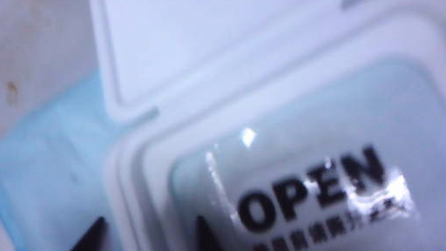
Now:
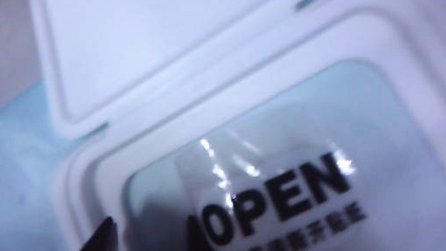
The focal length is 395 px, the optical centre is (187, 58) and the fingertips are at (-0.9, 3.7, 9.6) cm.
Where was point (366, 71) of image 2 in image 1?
[408, 69]
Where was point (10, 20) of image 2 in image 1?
[62, 14]
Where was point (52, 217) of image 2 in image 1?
[104, 194]
